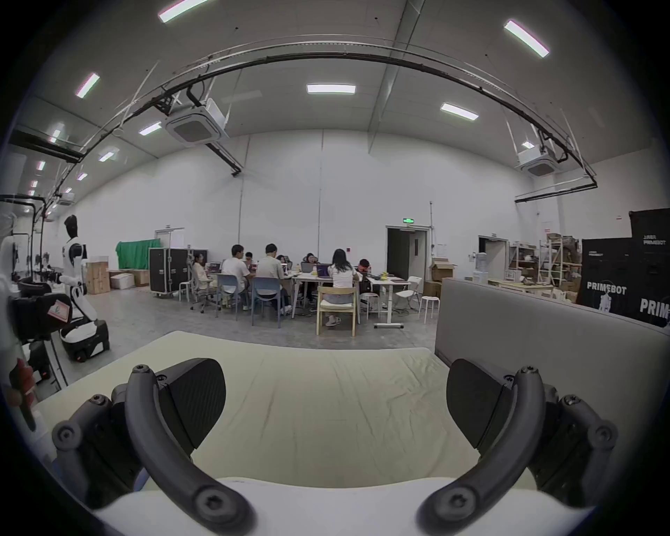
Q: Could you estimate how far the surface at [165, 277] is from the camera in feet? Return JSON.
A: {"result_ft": 12.5}
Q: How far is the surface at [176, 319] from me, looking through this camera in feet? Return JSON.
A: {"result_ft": 8.9}
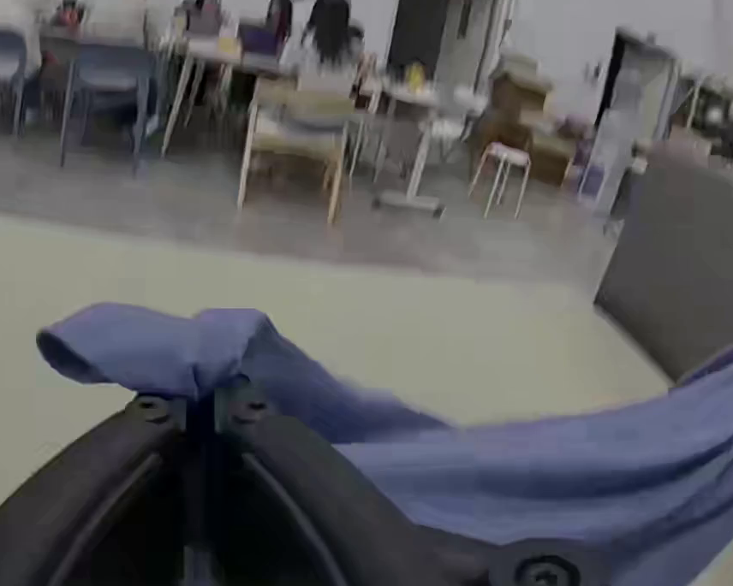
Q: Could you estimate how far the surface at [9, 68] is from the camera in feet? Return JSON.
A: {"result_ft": 6.9}
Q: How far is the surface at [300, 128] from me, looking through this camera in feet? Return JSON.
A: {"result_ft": 8.4}
